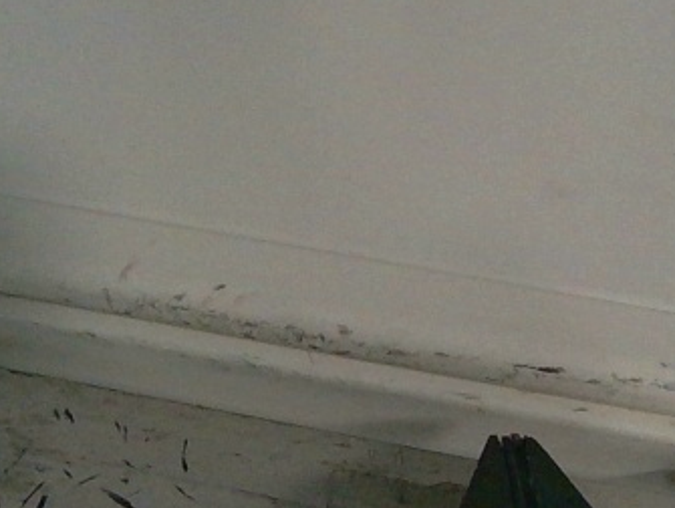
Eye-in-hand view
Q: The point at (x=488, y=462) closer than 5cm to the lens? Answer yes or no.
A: No
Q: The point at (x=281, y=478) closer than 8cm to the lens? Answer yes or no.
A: No
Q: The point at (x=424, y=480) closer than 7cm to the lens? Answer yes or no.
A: No
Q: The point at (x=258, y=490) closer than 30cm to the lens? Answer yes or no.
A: Yes
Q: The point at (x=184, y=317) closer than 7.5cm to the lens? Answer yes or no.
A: No
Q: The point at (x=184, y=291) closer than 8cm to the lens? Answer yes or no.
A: No
